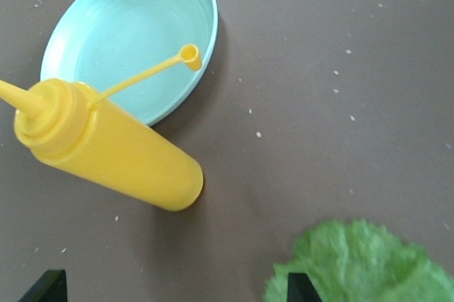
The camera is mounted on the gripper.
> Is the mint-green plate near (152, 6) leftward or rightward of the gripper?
Left.
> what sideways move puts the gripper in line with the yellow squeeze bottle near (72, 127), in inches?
That's 2.1 in left.
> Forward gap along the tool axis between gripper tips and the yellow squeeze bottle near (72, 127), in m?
0.023 m in the pointing direction.
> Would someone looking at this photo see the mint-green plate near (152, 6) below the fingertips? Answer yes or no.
No.
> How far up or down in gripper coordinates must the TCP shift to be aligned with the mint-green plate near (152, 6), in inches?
It's 6.9 in up.
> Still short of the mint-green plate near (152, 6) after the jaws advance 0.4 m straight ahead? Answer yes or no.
no
